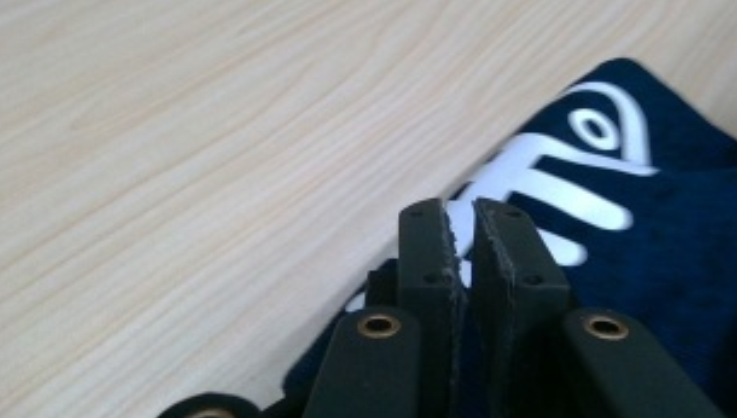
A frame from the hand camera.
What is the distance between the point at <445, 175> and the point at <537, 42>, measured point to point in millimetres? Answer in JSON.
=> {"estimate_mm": 119}
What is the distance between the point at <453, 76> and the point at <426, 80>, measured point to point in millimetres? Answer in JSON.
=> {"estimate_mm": 16}
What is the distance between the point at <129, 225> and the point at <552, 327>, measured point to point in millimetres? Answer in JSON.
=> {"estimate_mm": 199}
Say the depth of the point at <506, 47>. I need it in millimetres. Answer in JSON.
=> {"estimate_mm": 299}
